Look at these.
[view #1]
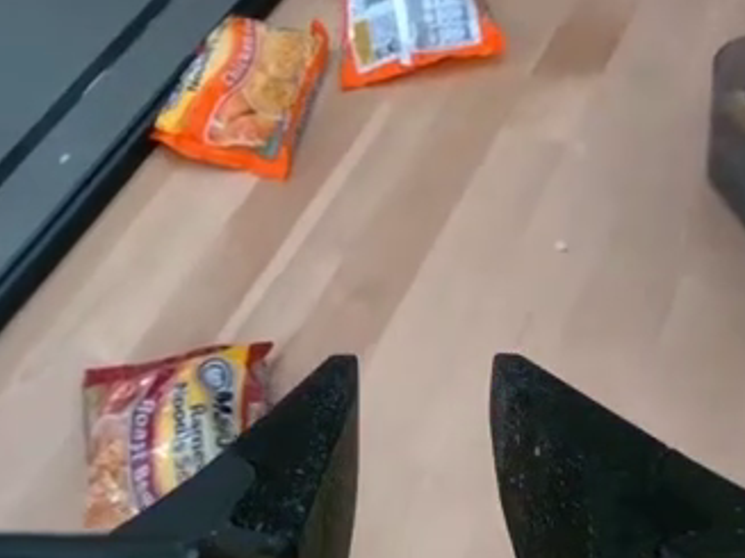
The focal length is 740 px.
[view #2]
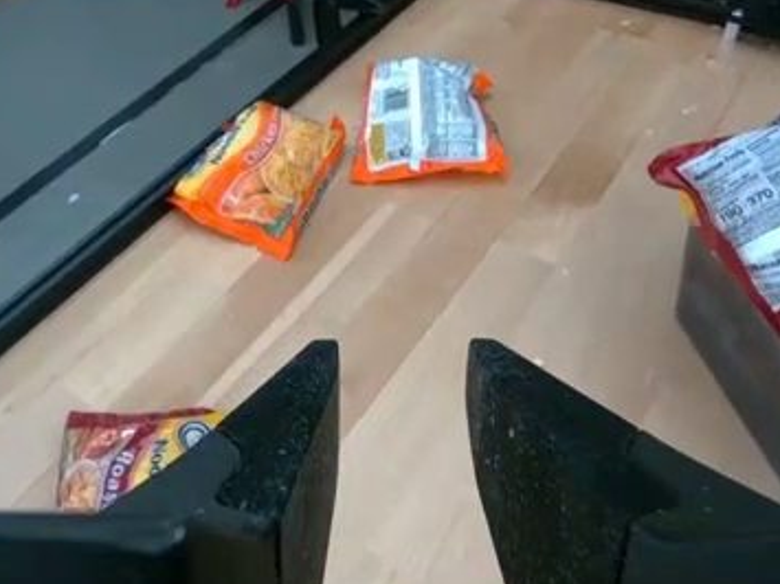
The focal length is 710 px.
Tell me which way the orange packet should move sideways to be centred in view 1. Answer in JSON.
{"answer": "right"}
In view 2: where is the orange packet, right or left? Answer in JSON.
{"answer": "left"}
